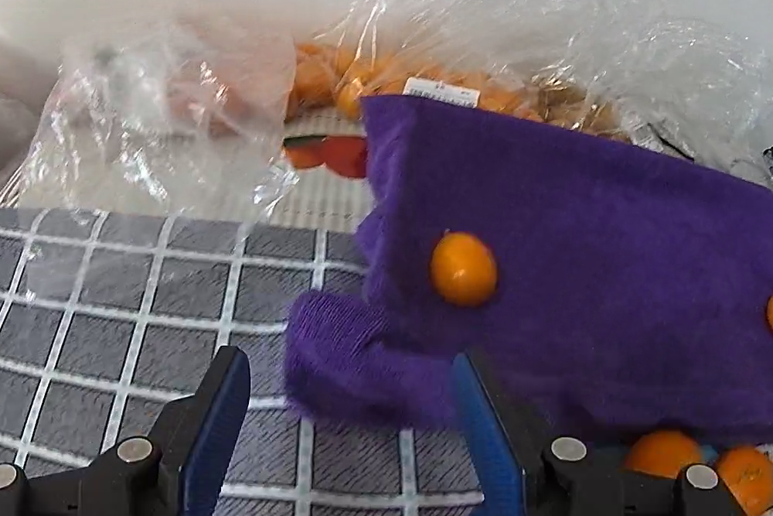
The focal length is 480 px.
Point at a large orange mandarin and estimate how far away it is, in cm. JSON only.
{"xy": [464, 266], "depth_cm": 21.8}
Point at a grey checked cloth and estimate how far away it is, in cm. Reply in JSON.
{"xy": [47, 333], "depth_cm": 20.2}
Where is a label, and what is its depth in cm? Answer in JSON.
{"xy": [442, 91], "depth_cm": 34.1}
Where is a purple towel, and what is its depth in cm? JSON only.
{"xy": [639, 266], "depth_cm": 26.0}
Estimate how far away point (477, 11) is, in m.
0.35
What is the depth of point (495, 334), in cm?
21.9
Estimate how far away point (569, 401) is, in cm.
16.2
